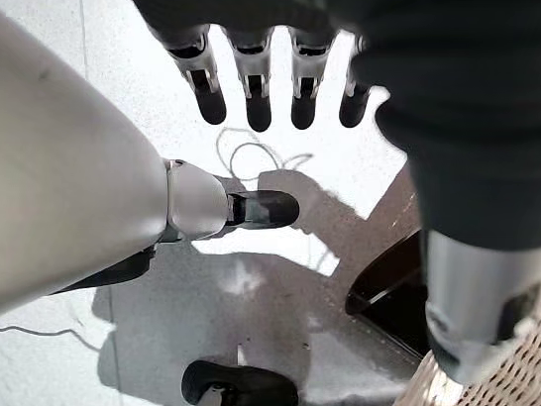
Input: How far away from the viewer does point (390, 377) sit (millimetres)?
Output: 541 millimetres
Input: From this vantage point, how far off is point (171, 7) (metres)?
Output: 0.075 metres
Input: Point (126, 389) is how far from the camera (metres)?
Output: 0.534 metres
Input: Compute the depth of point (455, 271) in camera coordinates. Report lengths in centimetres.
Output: 7.4 centimetres
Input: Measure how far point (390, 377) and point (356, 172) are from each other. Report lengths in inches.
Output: 14.3 inches
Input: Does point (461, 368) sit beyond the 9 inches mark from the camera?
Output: no
